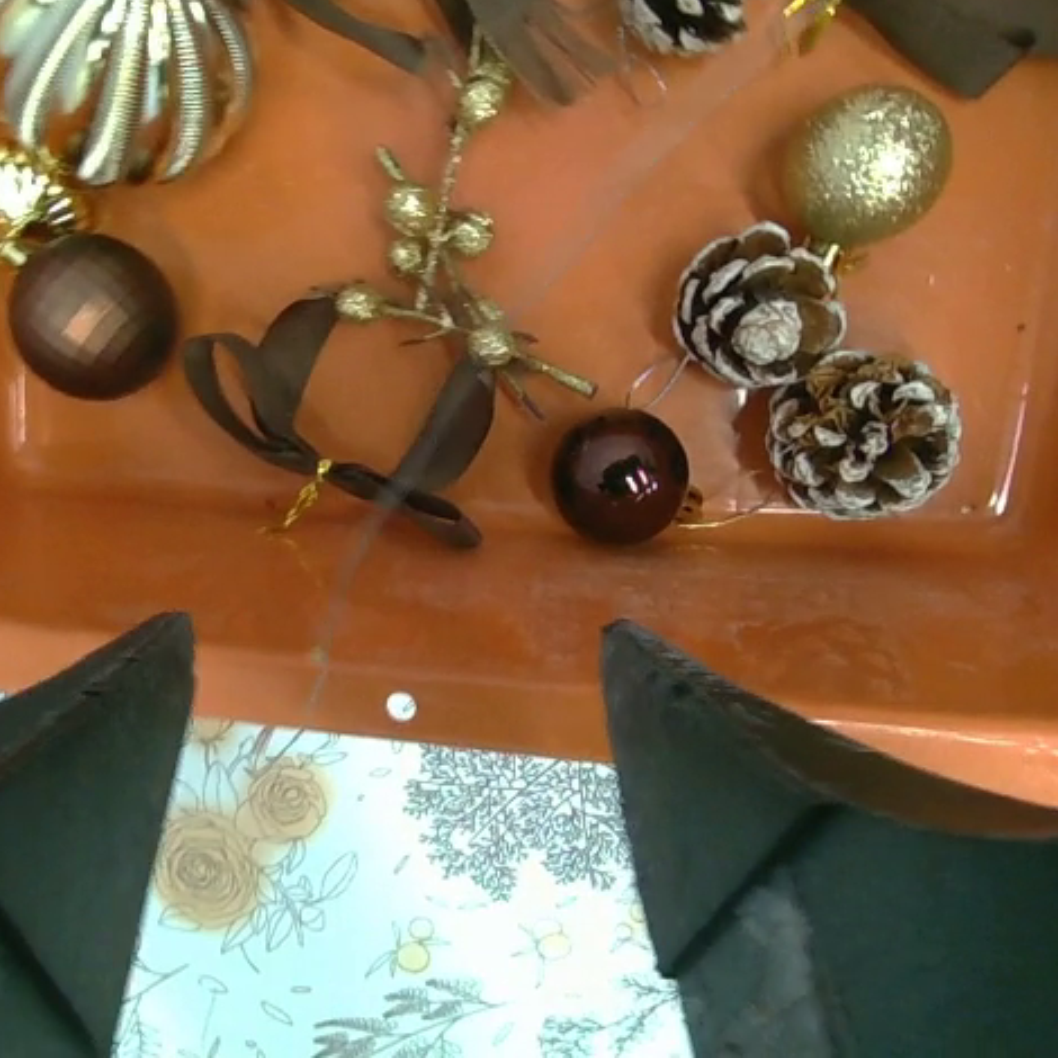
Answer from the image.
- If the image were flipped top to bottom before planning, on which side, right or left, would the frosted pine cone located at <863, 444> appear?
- right
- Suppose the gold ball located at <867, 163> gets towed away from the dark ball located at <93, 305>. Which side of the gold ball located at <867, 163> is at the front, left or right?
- right
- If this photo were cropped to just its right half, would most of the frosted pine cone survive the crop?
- yes
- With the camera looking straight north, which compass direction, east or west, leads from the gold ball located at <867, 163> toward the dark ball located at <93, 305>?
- west
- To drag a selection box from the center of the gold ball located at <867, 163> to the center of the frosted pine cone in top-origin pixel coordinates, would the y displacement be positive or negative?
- positive
